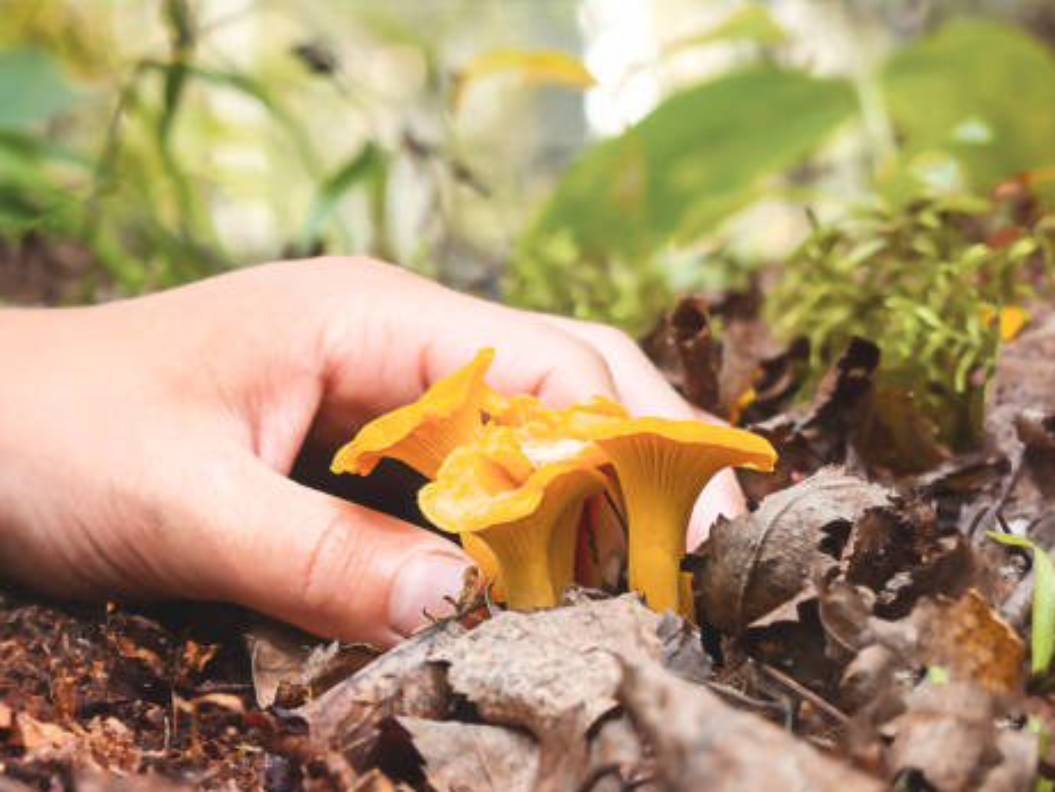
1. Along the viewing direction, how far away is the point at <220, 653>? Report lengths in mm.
308 mm.
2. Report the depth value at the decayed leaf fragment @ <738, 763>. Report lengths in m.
0.195 m.
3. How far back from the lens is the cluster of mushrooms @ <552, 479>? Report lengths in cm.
25.6 cm.
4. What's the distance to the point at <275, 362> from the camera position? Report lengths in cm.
32.8 cm.
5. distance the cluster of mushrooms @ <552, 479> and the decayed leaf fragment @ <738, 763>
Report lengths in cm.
8.1 cm.
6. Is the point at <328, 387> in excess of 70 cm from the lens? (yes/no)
No.
